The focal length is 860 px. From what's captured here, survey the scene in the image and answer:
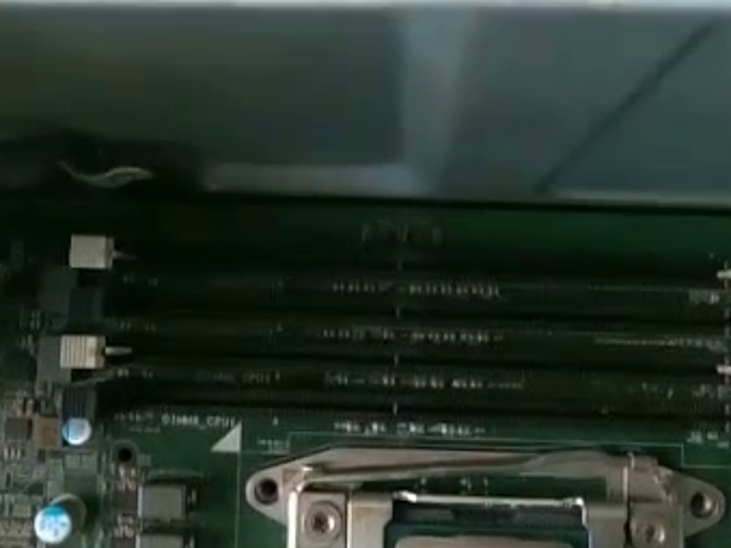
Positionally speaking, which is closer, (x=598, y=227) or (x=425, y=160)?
(x=425, y=160)

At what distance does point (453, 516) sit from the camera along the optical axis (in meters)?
0.18

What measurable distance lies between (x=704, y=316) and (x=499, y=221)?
0.160ft

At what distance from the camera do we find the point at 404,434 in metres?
0.19

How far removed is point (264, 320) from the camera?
0.19 m

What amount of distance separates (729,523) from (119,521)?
0.435ft

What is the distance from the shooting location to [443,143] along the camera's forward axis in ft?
0.47

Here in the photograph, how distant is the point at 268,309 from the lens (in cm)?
18.9

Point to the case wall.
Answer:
[341, 37]

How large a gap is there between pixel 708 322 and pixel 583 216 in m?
0.04

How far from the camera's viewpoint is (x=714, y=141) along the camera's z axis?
0.13 meters

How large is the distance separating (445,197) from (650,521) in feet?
0.27

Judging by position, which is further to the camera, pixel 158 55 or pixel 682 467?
pixel 682 467

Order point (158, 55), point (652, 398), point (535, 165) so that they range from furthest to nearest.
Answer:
1. point (652, 398)
2. point (535, 165)
3. point (158, 55)

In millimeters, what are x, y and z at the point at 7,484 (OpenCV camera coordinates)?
(-79, 47, 191)

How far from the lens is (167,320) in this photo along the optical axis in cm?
18.8

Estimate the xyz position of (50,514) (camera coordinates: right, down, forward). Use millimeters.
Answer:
(-66, 51, 182)

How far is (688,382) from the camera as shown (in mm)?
182
